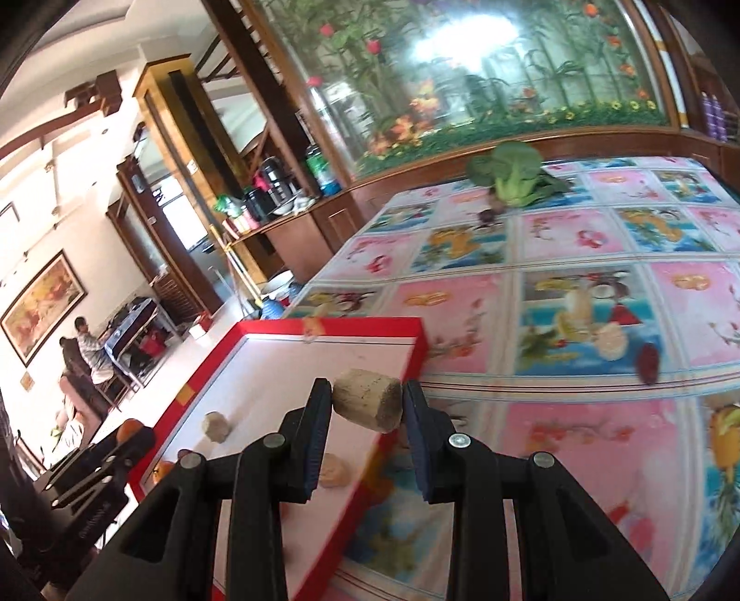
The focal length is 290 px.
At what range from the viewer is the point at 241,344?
1.128ft

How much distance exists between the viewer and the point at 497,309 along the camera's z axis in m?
0.226

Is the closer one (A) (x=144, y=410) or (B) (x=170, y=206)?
(A) (x=144, y=410)

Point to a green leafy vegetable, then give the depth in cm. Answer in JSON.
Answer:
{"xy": [514, 178], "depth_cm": 33.2}

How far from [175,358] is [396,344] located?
10.961 feet

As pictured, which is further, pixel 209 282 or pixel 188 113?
pixel 209 282

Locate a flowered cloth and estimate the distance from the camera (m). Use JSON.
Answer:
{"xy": [578, 287], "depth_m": 0.196}

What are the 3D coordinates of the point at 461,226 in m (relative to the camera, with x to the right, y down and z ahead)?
(0.138, -0.126, 0.386)

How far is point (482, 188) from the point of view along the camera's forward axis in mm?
466

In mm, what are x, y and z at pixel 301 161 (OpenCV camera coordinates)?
(-354, -826, 1373)

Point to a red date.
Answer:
[649, 363]

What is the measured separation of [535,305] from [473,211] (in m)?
0.263

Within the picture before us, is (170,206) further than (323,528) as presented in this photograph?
Yes

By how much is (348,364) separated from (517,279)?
0.175 m

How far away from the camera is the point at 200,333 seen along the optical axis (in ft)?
9.177

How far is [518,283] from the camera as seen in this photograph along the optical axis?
236 mm

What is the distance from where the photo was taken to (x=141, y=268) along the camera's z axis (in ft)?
11.273

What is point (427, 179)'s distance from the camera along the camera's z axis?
1.159 m

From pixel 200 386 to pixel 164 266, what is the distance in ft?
12.399

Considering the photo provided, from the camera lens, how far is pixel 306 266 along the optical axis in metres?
1.661
